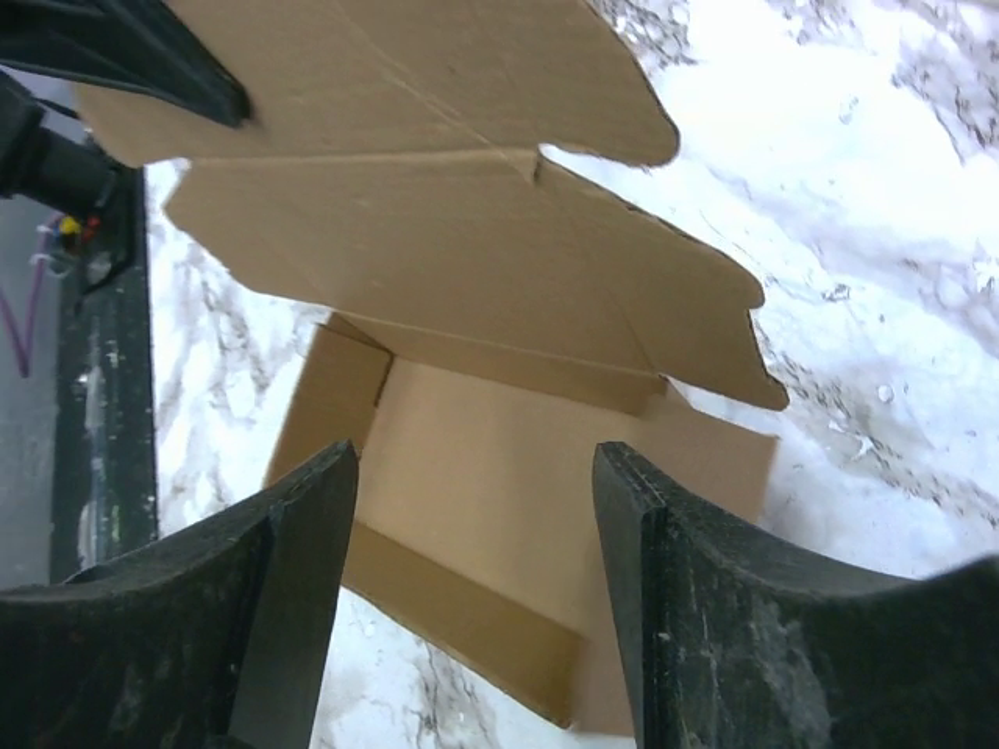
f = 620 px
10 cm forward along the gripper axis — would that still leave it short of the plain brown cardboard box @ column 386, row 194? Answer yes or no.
No.
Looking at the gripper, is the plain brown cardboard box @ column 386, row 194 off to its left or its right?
left
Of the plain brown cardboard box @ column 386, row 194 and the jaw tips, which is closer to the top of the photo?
The plain brown cardboard box @ column 386, row 194.
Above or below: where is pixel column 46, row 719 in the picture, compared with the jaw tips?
Below.
